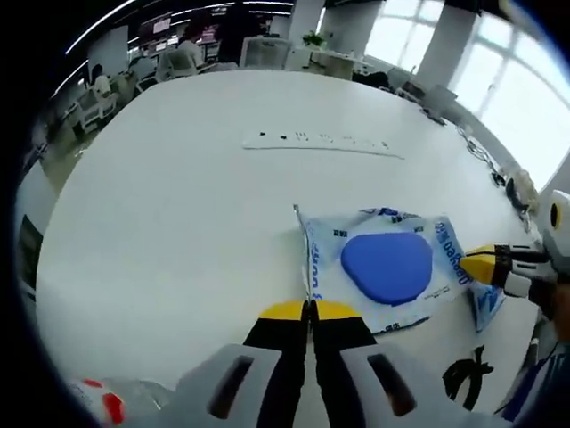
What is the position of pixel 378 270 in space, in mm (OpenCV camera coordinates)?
(69, 47, 161)

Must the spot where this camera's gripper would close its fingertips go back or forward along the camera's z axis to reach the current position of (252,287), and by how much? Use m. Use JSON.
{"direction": "forward", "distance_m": 0.020}

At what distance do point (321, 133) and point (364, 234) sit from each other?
20.3 cm

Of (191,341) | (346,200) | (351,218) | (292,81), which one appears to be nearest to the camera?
(191,341)

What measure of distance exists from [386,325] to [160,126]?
1.519 ft

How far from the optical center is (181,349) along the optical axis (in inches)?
3.91

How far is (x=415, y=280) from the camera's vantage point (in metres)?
0.161

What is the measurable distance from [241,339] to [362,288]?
0.109 meters

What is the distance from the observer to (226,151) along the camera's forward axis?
0.765ft

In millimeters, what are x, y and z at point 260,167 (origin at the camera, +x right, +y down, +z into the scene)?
(-54, -66, 225)

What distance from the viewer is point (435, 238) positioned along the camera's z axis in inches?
7.78

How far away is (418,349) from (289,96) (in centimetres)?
52.4

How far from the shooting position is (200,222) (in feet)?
0.549

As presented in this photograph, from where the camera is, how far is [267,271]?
155 mm

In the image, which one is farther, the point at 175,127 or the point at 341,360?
the point at 175,127

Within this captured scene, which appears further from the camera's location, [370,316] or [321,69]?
[321,69]

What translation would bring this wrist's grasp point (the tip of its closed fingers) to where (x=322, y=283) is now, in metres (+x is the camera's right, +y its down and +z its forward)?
(0.018, 0.001, 0.023)

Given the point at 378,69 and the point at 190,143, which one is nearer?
the point at 190,143

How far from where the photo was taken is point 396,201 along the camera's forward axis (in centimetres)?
23.9

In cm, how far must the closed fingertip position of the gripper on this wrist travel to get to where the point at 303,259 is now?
4.6

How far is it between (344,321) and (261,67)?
1808mm

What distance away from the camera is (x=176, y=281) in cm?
13.1

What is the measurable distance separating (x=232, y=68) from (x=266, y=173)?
2.056 m

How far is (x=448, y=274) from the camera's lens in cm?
17.0

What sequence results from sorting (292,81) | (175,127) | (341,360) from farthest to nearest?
(292,81) → (175,127) → (341,360)

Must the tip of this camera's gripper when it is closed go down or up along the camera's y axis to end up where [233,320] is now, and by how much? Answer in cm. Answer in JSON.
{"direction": "down", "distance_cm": 2.8}

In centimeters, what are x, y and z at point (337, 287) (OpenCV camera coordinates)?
(2.8, 5.6, 14.9)
